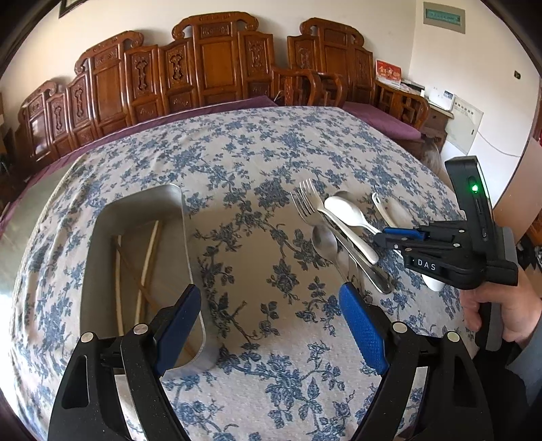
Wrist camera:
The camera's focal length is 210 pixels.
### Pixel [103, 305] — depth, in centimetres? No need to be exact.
Pixel [103, 305] sits about 16 centimetres away.

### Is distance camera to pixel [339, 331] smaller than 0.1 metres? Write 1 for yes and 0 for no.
0

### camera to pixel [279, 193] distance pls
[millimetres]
305 millimetres from the camera.

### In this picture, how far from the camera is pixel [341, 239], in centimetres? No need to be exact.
Approximately 25 centimetres.

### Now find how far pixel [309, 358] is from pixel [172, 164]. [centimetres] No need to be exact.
Straight line: 40 centimetres.

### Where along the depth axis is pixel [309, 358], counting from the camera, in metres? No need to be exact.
I'd say 0.16 metres.

